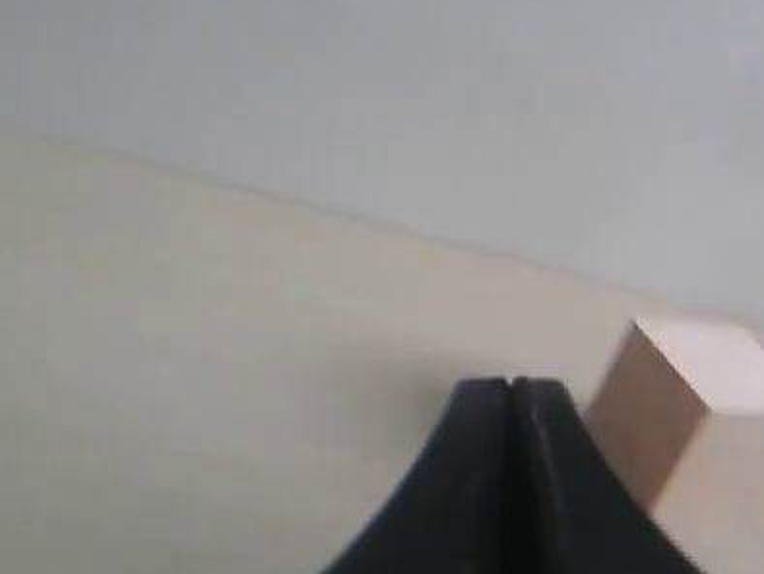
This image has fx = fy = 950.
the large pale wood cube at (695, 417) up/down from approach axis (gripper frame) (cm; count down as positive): 19.3
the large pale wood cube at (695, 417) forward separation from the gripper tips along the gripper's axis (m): 0.297
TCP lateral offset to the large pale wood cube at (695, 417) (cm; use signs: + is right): 8.9
